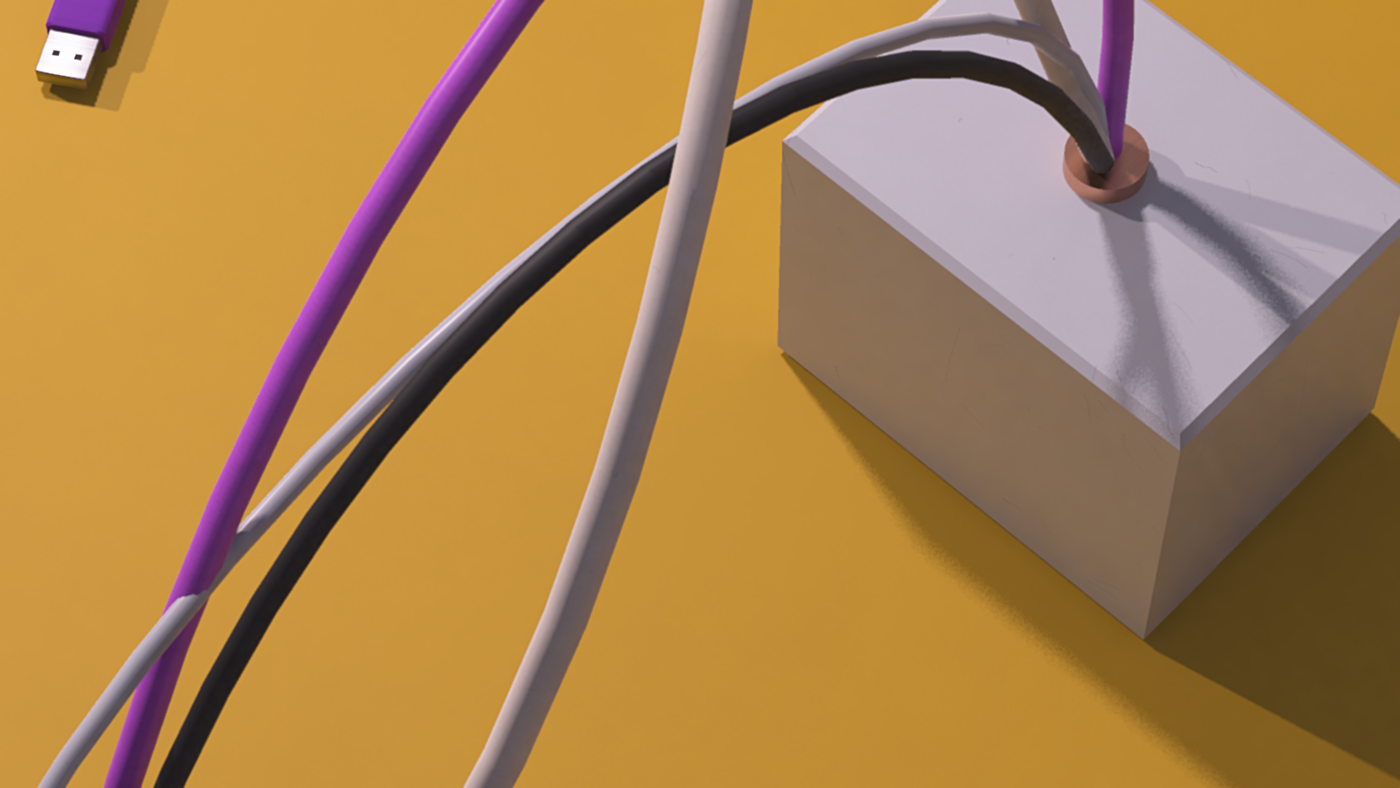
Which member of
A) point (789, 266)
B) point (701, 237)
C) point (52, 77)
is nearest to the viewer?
point (701, 237)

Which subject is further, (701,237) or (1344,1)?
(1344,1)

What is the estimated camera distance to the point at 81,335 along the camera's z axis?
3.028 ft

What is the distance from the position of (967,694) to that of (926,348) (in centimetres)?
7.5

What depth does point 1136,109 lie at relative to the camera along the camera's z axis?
849mm

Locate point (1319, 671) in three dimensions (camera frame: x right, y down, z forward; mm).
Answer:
(131, 59, 880)

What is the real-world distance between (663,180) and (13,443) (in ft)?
0.99

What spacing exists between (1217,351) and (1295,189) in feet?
0.14

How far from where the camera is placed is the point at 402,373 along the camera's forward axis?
0.70 metres

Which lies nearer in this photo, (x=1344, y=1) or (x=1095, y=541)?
(x=1095, y=541)

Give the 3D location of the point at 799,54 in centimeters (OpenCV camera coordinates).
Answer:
(2.3, -7.8, 96.0)

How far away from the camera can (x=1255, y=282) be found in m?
0.83

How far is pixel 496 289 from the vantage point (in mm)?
646

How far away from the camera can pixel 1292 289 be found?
0.83 metres

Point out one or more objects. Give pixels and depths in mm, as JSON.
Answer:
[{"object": "plug", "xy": [77, 40], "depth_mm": 955}]

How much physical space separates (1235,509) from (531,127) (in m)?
0.19

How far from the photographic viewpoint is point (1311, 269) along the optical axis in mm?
830

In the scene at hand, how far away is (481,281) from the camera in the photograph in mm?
930
